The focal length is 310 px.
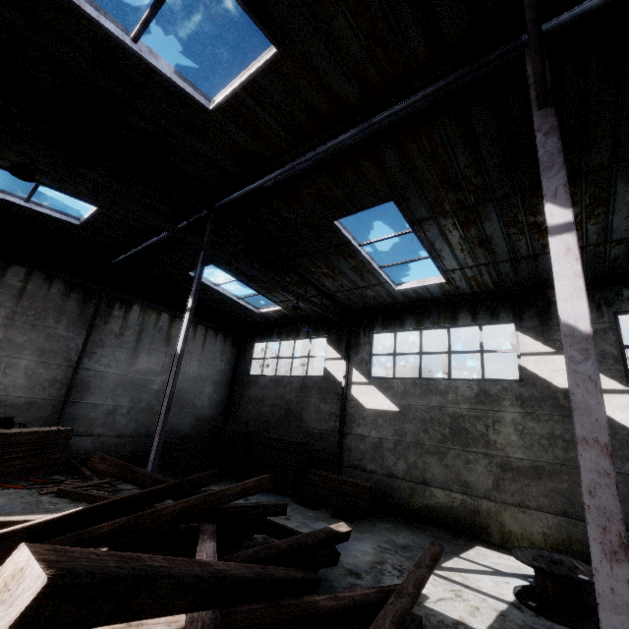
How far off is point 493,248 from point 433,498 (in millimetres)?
8374

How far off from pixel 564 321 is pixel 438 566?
7150mm

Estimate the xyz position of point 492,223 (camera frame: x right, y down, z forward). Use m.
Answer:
(4.68, -2.38, 8.25)

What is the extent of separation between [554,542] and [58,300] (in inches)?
741

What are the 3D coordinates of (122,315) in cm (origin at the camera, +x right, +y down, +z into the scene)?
(-897, 7, 1468)

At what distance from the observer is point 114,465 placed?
539 centimetres

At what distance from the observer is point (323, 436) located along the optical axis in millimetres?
14016

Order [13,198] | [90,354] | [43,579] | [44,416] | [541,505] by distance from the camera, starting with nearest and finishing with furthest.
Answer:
[43,579], [541,505], [13,198], [44,416], [90,354]

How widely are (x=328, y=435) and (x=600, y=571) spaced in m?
11.8

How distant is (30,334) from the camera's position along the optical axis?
12.1m

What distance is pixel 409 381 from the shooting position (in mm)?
12391

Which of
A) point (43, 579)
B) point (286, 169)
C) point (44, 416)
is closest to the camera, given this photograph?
point (43, 579)

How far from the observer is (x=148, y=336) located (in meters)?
15.5

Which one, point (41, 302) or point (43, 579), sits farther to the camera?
point (41, 302)

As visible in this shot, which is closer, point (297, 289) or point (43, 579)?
point (43, 579)

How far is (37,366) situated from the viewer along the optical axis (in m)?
12.2

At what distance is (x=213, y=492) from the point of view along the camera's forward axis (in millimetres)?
4859

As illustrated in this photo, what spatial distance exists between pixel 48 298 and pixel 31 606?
49.2ft

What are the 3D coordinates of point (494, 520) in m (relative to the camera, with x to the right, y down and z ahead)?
(5.43, 6.20, 9.47)

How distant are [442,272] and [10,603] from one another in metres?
11.3

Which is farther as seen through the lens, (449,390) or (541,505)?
(449,390)

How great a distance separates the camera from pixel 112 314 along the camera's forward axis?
14367mm

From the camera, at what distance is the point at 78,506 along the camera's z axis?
852 centimetres
